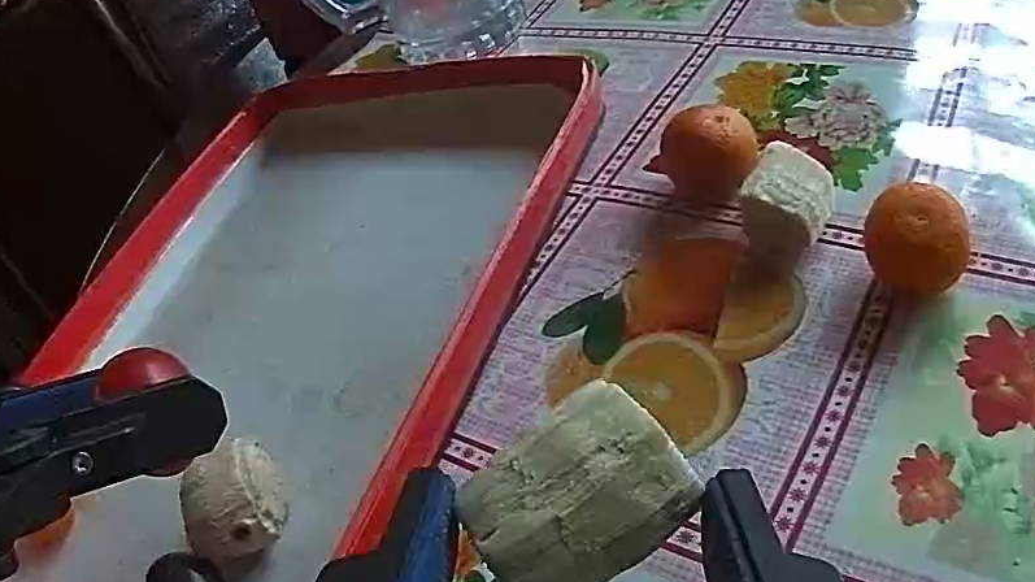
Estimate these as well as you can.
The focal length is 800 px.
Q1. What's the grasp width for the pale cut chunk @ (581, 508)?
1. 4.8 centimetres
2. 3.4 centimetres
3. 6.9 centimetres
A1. 2

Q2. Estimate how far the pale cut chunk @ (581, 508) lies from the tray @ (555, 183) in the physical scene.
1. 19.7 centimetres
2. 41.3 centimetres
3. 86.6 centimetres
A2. 1

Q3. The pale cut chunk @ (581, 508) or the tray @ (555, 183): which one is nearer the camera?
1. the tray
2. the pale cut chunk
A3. 2

